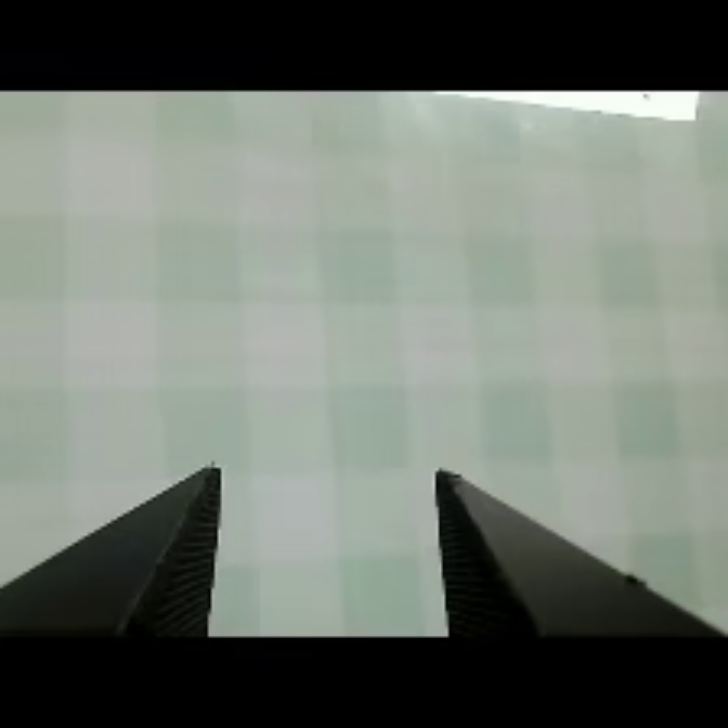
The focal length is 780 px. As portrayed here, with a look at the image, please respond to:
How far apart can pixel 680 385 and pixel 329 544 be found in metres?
0.211

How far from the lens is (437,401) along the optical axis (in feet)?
1.239

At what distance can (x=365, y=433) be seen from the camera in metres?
0.365

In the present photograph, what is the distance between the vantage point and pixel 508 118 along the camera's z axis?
413 mm

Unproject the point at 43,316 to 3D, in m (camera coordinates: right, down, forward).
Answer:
(-0.126, -0.025, 0.333)

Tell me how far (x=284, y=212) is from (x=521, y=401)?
0.489ft

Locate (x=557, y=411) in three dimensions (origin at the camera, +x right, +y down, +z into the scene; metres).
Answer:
(0.110, 0.018, 0.395)

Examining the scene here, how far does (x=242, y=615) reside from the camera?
13.24 inches

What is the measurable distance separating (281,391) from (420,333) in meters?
0.076

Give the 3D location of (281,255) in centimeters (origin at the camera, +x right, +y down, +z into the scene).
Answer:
(-2.7, -5.7, 36.7)

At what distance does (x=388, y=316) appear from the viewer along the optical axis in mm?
377

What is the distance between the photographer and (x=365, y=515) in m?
0.359

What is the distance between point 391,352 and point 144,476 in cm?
12.8

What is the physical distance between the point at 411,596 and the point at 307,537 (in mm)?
56

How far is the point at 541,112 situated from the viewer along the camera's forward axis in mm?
420

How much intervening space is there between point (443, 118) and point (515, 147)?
0.042 metres

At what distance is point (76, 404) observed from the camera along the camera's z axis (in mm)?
331

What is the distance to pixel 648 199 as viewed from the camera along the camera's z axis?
430mm
